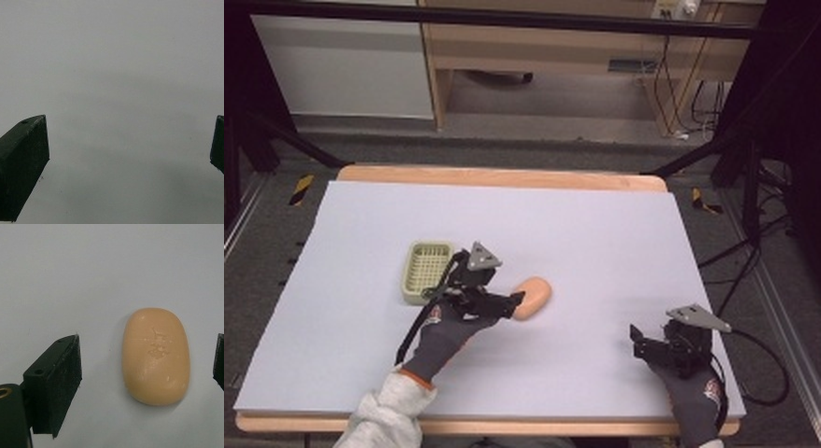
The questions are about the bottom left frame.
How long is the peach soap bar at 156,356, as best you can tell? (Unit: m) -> Looks like 0.085 metres.
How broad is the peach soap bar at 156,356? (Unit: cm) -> 5.4 centimetres wide.
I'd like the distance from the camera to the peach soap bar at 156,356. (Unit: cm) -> 15.8 centimetres or so.
